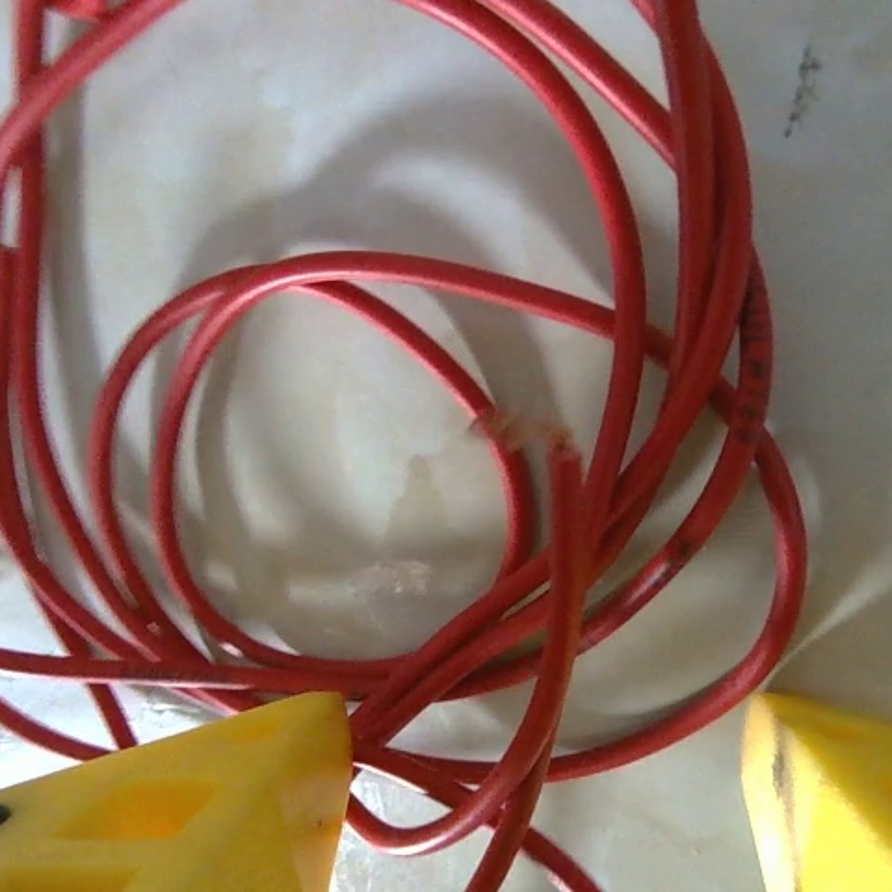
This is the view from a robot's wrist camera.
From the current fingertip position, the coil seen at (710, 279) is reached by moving 0.6 inches to the right, 2.2 inches up and 0.1 inches forward.
